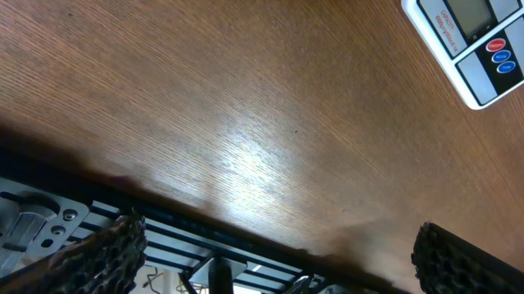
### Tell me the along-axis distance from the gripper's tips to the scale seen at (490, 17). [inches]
Something like 6.3 in.

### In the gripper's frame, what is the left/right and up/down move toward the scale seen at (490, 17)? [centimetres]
To center the scale seen at (490, 17) on the tool axis, the gripper moves 15.2 cm to the right and 5.6 cm up.

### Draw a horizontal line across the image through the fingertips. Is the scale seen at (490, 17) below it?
No.

